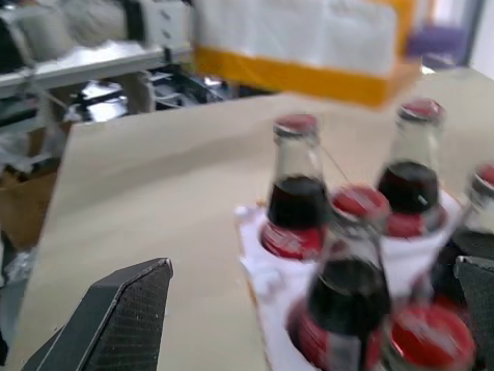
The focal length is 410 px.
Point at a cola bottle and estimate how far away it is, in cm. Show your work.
Position in the image: (294, 229)
Edge pixels: (289, 258), (307, 115)
Apparent size = sqrt((307 - 289)**2 + (258 - 115)**2) = 144 px
Actual size ~ 9.6 cm
Distance = focal length * actual size / apparent size = 410 * 9.6 / 144 = 27.3 cm
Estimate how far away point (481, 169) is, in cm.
20.8
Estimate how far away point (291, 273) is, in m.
0.278
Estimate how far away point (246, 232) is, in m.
0.318
